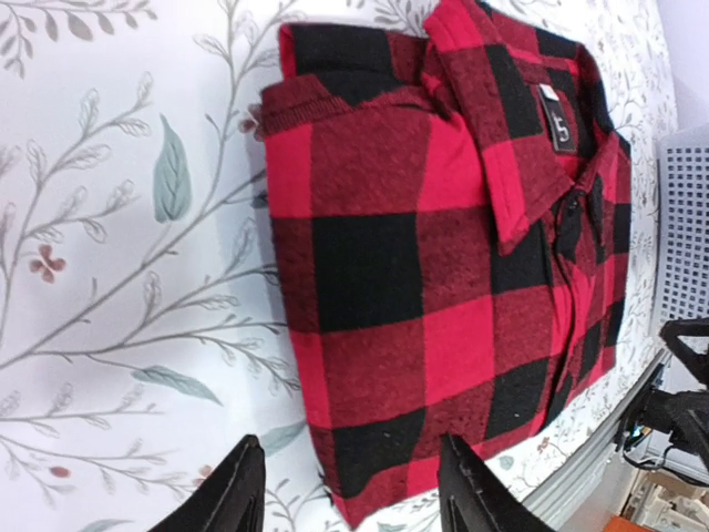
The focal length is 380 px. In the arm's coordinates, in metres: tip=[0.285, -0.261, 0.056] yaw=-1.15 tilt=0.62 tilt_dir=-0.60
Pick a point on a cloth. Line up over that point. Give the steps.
Cloth: at (451, 252)
Spot straight below the gripper: (279, 377)
Error right in the image ≈ 0.057 m
Error up in the image ≈ 0.049 m
Image right, in the arm's axes = (cos(yaw), sin(yaw)) = (cos(-1.15), sin(-1.15)) = (0.408, -0.913)
Image up, in the arm's axes = (-sin(yaw), cos(yaw)) = (0.913, 0.408)
Move = error right · image right + error up · image up = 0.057 · (0.408, -0.913) + 0.049 · (0.913, 0.408) = (0.068, -0.032) m
Goal = tip + move = (0.285, -0.261) + (0.068, -0.032) = (0.353, -0.293) m
Distance to move = √(0.068² + (-0.032)²) = 0.075 m
Lined up to begin with (within 0.02 m)? 0.075 ≥ 0.02, so no
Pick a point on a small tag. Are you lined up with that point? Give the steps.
Small tag: at (562, 137)
Spot straight below the gripper: (279, 377)
Error right in the image ≈ 0.131 m
Error up in the image ≈ 0.101 m
Image right, in the arm's axes = (cos(yaw), sin(yaw)) = (cos(-1.15), sin(-1.15)) = (0.408, -0.913)
Image up, in the arm's axes = (-sin(yaw), cos(yaw)) = (0.913, 0.408)
Move = error right · image right + error up · image up = 0.131 · (0.408, -0.913) + 0.101 · (0.913, 0.408) = (0.146, -0.078) m
Goal = tip + move = (0.285, -0.261) + (0.146, -0.078) = (0.431, -0.339) m
Distance to move = √(0.146² + (-0.078)²) = 0.166 m
Lined up (within 0.02 m)? 0.166 ≥ 0.02, so no
